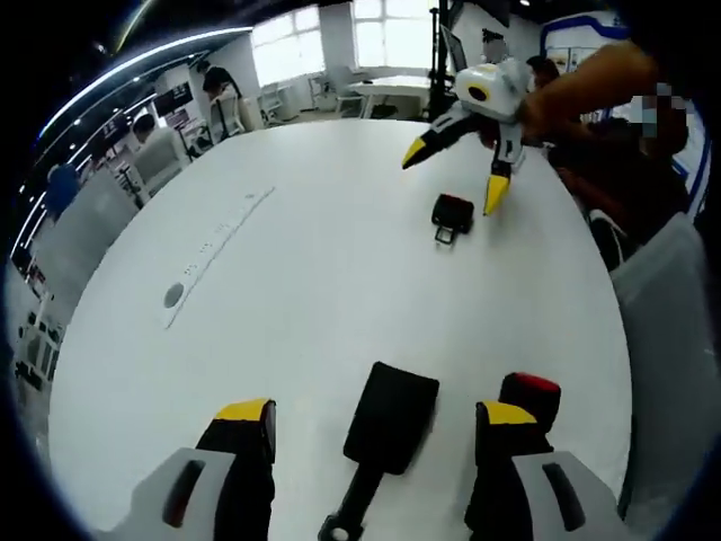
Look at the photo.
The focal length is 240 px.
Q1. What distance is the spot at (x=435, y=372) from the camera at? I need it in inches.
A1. 7.3 inches

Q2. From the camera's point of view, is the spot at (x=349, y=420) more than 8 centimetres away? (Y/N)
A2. Y

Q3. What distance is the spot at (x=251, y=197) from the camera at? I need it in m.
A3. 0.363 metres

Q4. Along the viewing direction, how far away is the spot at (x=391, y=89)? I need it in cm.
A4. 135.1 centimetres

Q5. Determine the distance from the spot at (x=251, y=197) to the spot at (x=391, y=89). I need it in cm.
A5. 173.7 centimetres

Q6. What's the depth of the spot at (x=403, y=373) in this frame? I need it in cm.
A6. 15.7 centimetres

